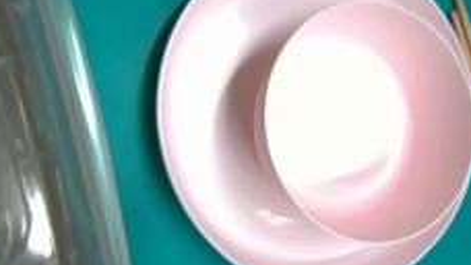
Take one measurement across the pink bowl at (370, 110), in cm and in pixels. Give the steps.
Real size ~ 12.3 cm
Edge pixels: (369, 3), (369, 243)
Size in pixels = 243 - 3 = 240 px
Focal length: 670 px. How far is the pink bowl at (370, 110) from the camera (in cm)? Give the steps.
Distance = focal length * real size / size in pixels = 670 * 12.3 / 240 = 34.3 cm
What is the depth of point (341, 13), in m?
0.345
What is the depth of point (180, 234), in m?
0.333
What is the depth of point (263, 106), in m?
0.319
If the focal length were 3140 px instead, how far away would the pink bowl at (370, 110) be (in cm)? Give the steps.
Distance = focal length * real size / size in pixels = 3140 * 12.3 / 240 = 160.9 cm
